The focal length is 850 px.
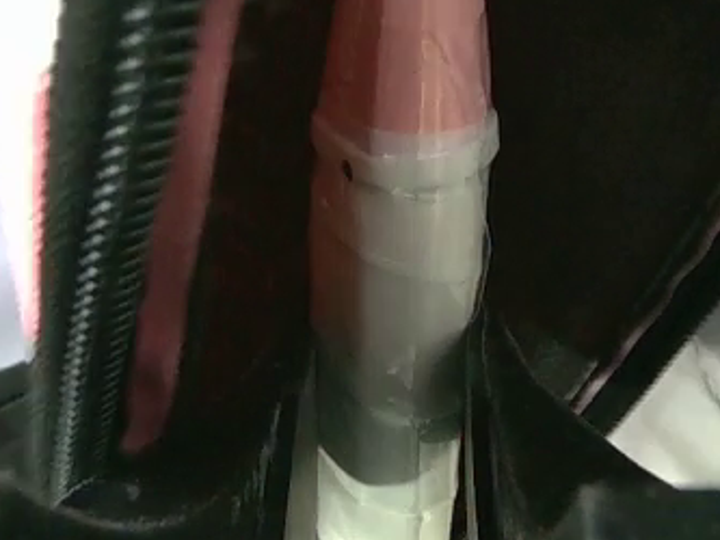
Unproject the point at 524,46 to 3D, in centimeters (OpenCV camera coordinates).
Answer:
(2.8, -3.8, 14.1)

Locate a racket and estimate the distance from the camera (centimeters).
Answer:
(398,147), 9.8 centimeters

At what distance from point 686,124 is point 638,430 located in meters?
0.07

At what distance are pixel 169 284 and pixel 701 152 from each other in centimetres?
8.4

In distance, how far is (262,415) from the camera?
0.10 meters

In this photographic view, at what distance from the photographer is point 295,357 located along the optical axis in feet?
0.40

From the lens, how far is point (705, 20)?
11.6 cm

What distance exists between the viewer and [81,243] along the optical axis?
73mm

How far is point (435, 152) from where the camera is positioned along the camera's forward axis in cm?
9.8

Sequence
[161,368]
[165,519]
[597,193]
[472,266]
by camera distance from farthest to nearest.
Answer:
[597,193] > [472,266] > [161,368] > [165,519]

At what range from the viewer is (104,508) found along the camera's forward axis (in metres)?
0.07

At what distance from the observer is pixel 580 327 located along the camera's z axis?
0.532ft

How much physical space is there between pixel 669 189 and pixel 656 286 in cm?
1.9

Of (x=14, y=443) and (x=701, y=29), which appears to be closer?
(x=701, y=29)

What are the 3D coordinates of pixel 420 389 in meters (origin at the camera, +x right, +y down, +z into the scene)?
(0.009, 0.017, 0.122)

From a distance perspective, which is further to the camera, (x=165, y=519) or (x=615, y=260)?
(x=615, y=260)

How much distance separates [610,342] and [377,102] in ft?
0.28

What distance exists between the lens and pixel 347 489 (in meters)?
0.14
